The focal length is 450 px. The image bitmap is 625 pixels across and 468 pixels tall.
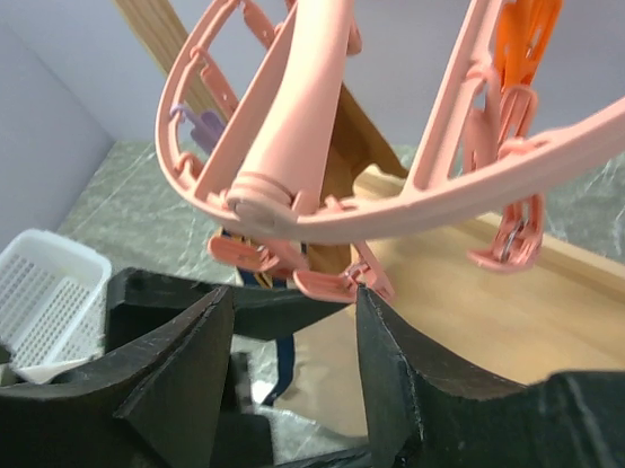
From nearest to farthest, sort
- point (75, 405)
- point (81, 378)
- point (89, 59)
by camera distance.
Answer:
1. point (75, 405)
2. point (81, 378)
3. point (89, 59)

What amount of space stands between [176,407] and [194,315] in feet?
0.097

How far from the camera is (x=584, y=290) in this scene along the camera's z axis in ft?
1.631

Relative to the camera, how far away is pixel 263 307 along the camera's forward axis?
8.96 inches

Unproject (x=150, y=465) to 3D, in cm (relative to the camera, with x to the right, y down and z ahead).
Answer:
(-2.8, 4.0, 7.5)

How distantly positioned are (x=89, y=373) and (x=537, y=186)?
4.88 inches

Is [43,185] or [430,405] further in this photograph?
[43,185]

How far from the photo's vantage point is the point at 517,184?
0.427ft

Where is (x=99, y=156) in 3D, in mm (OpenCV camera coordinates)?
(-481, -176, 995)

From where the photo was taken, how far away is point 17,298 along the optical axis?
29.56 inches

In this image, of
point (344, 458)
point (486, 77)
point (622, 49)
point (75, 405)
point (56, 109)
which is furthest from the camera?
point (56, 109)

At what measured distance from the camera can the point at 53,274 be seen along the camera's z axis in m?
0.790

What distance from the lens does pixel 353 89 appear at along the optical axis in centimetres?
65.5

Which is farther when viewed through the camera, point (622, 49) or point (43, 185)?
point (43, 185)

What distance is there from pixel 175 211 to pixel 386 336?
2.493ft

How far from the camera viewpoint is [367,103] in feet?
2.196

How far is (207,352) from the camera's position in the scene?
110 mm

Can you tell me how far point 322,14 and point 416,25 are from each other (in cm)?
41.4

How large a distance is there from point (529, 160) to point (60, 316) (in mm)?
819

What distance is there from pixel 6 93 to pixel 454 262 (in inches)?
33.08

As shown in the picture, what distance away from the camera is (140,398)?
6.9 cm

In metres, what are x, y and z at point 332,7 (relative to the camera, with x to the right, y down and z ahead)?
(0.008, -0.094, 0.184)

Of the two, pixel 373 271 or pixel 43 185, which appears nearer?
pixel 373 271
